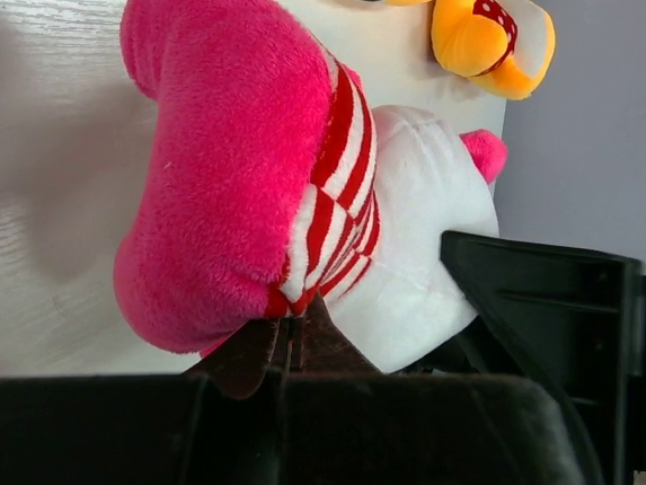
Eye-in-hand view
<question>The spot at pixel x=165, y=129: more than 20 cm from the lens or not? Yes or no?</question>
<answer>No</answer>
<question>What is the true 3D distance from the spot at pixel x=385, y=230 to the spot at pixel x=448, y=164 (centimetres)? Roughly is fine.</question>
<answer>Approx. 4 cm</answer>
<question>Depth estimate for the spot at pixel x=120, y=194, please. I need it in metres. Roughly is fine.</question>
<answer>Approx. 0.20 m</answer>
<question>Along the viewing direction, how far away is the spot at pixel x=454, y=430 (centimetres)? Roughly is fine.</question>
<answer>Approx. 3 cm</answer>
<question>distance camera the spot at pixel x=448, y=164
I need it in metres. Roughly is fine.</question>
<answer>Approx. 0.17 m</answer>
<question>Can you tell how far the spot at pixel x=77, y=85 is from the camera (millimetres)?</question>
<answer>Approx. 177 mm</answer>
